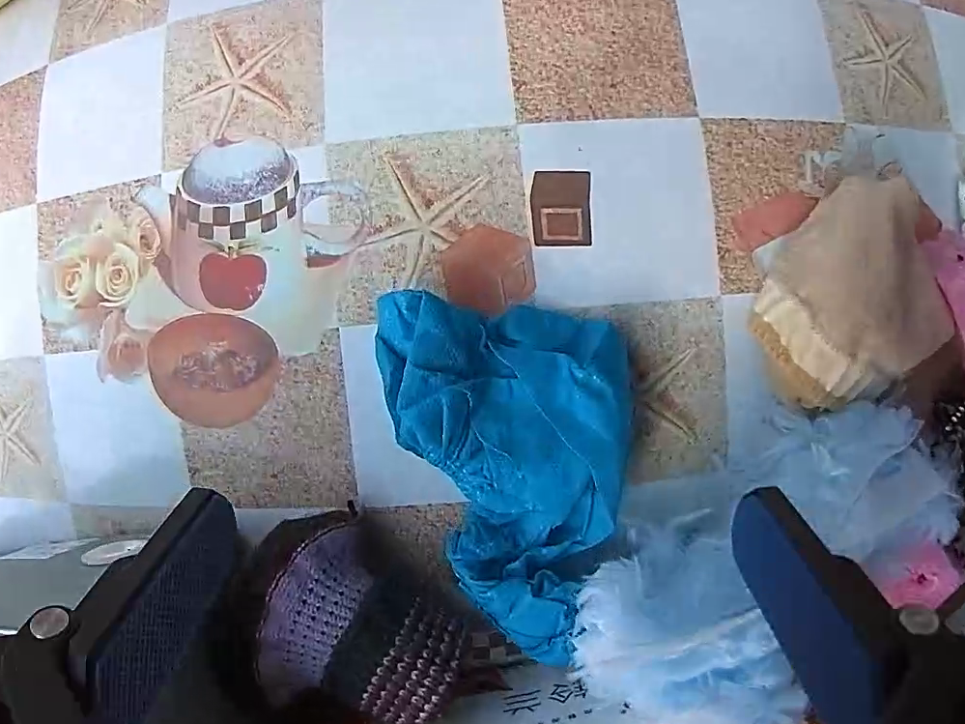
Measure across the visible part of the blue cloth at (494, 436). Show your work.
Actual span ~ 9.2 cm
Endpoints: (473, 601), (512, 306)
Span in pixels = sqrt((512 - 473)**2 + (601 - 306)**2) = 298 px
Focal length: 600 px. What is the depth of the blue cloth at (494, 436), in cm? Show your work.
Distance from the camera = focal length * actual span / span in pixels = 600 * 9.2 / 298 = 18.5 cm
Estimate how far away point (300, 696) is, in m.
0.155
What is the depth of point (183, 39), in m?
0.191
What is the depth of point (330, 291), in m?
0.195
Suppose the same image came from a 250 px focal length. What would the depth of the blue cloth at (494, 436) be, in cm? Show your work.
Distance from the camera = focal length * actual span / span in pixels = 250 * 9.2 / 298 = 7.7 cm
